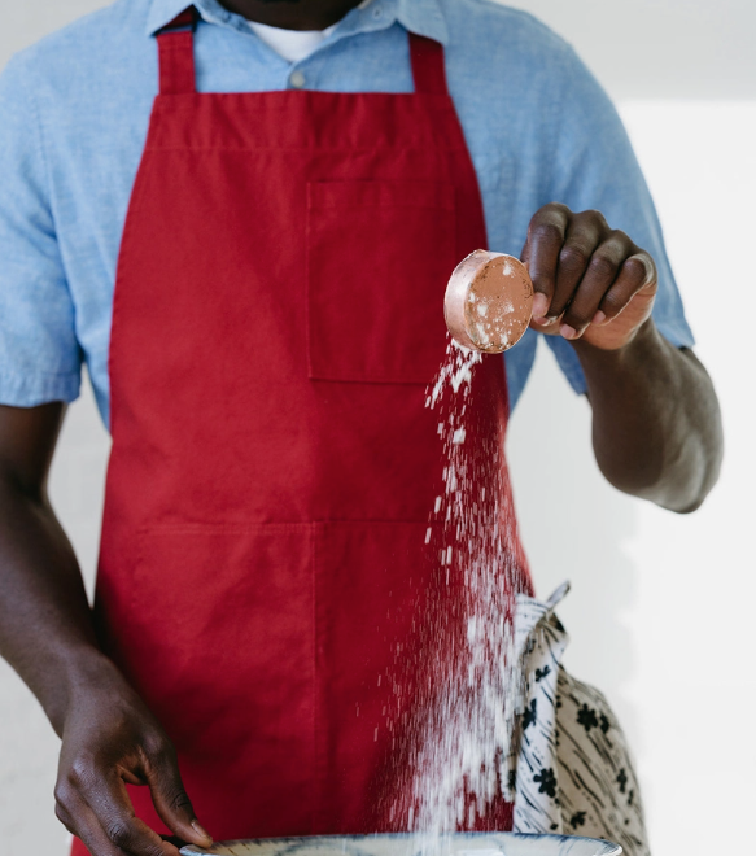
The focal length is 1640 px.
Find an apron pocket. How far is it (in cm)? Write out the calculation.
Position in the image: (378, 279)
Opposite edges: (372, 380), (385, 180)
Apparent size = √((385 − 372)² + (380 − 180)²) = 200 px
Actual size ≈ 16.3 cm
Distance from the camera = focal length × actual size / apparent size = 1640 × 16.3 / 200 = 133.7 cm
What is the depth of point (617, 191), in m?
1.40
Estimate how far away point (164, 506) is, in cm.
132.8
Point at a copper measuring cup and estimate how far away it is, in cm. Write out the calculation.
Position in the image: (489, 301)
Opposite edges: (481, 350), (496, 253)
Apparent size = √((496 − 481)² + (350 − 253)²) = 98 px
Actual size ≈ 6.5 cm
Distance from the camera = focal length × actual size / apparent size = 1640 × 6.5 / 98 = 108.8 cm
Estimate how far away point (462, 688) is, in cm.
129.6
